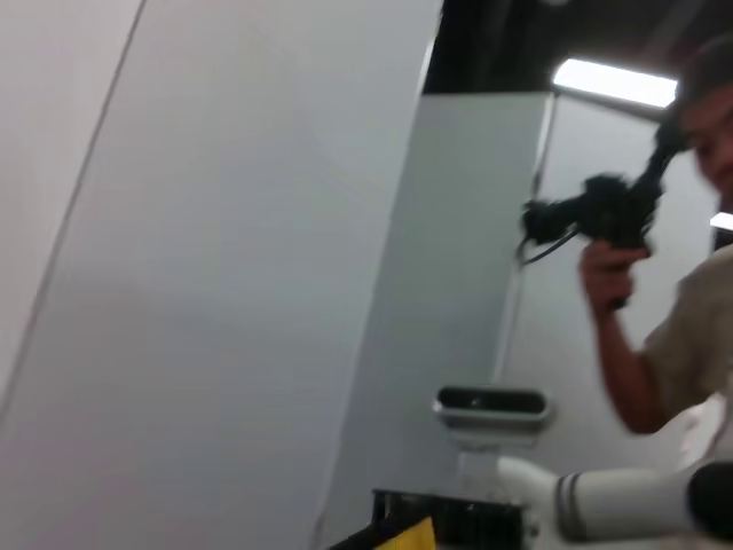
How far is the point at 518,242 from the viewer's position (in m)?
1.35

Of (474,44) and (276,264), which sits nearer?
(276,264)

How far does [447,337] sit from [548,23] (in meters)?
2.75

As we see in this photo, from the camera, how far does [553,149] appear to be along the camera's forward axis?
1381 mm

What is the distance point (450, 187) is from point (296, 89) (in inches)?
21.76

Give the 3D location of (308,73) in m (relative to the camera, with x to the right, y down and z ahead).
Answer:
(-0.068, -0.278, 0.947)

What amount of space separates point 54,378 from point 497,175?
2.981 feet

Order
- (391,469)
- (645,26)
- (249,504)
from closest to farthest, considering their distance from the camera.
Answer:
(249,504) < (391,469) < (645,26)

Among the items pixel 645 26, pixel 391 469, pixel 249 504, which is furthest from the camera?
pixel 645 26

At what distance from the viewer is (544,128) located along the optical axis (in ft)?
4.57

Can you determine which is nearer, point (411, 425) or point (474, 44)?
point (411, 425)

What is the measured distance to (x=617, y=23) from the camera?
3.43 meters

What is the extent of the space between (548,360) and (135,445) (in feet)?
2.53

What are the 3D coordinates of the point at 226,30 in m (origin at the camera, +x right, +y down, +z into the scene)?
(-0.181, -0.339, 0.957)

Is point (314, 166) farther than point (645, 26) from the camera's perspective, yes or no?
No

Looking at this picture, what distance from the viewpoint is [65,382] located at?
835mm

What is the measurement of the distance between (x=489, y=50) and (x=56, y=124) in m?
3.29

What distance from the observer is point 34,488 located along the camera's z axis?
80.6 cm

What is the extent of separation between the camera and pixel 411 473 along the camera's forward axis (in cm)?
125.8

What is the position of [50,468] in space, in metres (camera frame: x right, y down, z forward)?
(-0.355, 0.219, 0.813)

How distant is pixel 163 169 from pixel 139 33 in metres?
0.20

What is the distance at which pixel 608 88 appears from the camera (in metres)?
3.13

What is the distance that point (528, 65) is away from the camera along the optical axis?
3787 mm
